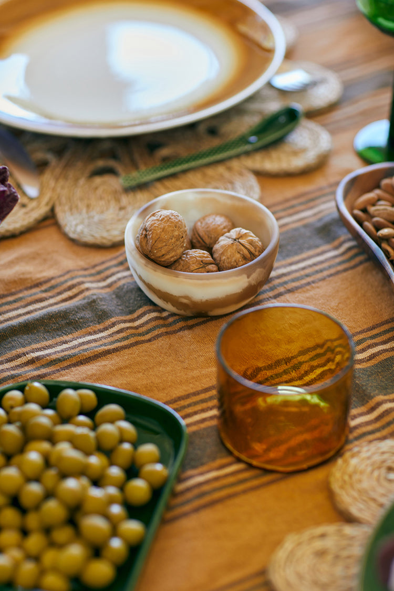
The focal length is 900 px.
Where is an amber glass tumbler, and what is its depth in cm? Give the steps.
Pixel: (283, 385)
Endpoints: (283, 303), (283, 470)
Apparent size = 470 - 303 = 167 px
Actual size ≈ 9.7 cm
Depth = focal length × actual size / apparent size = 900 × 9.7 / 167 = 52.3 cm
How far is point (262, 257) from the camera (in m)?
0.573
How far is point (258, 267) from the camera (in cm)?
57.5
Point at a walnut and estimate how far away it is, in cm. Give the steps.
Pixel: (162, 236)
Endpoints: (156, 261), (169, 209)
Apparent size = √((169 - 156)² + (261 - 209)²) = 54 px
Actual size ≈ 3.5 cm
Depth = focal length × actual size / apparent size = 900 × 3.5 / 54 = 58.3 cm
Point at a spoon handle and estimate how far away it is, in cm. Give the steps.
Pixel: (223, 150)
Endpoints: (124, 187), (301, 116)
Apparent size = √((301 - 124)² + (187 - 116)²) = 191 px
Actual size ≈ 15.8 cm
Depth = focal length × actual size / apparent size = 900 × 15.8 / 191 = 74.5 cm
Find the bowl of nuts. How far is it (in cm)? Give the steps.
Pixel: (201, 250)
Endpoints: (126, 253), (278, 246)
Apparent size = √((278 - 126)² + (253 - 246)²) = 152 px
Actual size ≈ 10.0 cm
Depth = focal length × actual size / apparent size = 900 × 10.0 / 152 = 59.2 cm
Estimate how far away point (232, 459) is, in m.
0.525
